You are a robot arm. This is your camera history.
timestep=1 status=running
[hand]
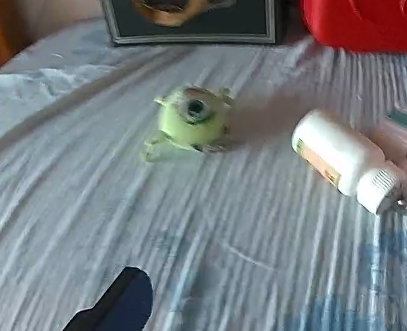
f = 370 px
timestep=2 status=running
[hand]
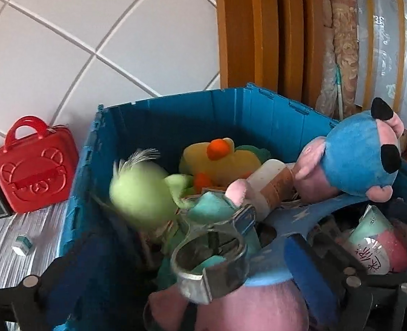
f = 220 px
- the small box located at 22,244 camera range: 17 inches
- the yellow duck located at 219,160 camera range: 16 inches
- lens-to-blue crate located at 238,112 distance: 24 inches
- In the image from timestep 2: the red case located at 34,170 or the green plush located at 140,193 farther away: the red case
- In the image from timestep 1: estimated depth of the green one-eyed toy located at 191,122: 14 inches
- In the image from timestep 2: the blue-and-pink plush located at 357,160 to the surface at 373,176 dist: 1 inch
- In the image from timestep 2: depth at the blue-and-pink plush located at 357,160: 8 inches
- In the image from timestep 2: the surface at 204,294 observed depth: 4 inches
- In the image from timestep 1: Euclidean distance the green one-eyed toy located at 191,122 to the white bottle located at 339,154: 6 inches
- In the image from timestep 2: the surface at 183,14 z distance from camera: 26 inches
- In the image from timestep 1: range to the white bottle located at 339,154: 12 inches
